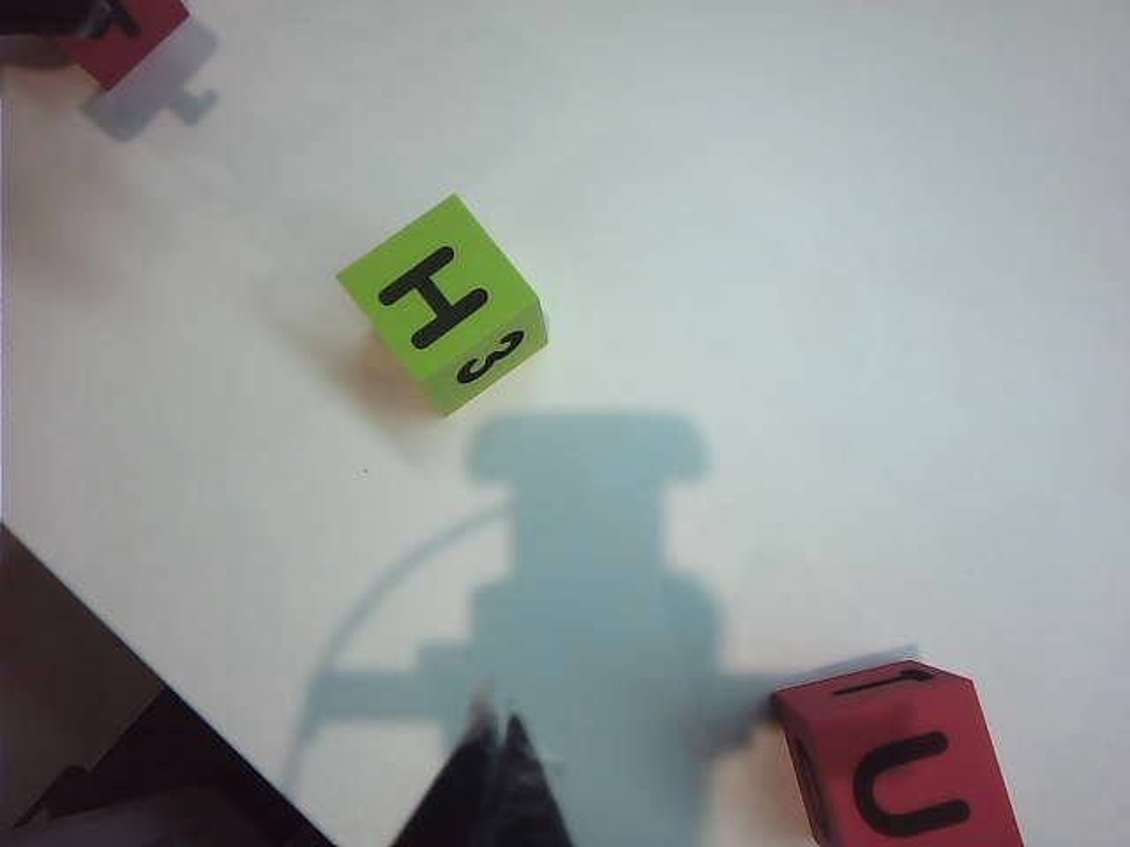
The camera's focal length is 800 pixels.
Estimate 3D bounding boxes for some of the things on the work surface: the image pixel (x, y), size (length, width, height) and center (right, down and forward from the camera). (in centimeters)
green letter cube: [440, 292], [5.4, 5.0, 5.0], [-4.1, -4.0, 30.1] cm

